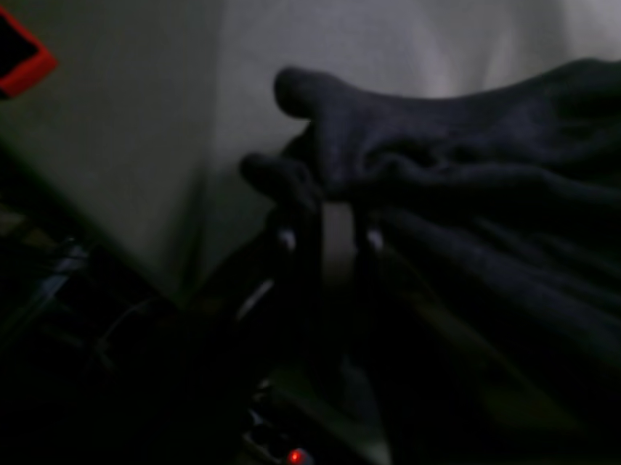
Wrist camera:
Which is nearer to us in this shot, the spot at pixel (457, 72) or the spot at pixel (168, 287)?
That would be the spot at pixel (168, 287).
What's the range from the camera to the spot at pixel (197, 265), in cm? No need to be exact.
About 18 cm from the camera.
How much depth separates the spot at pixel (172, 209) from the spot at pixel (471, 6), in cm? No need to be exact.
The spot at pixel (471, 6) sits 4 cm further back.
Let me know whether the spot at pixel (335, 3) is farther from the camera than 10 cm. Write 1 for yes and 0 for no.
1
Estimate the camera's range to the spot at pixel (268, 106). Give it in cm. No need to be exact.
It's roughly 20 cm from the lens.
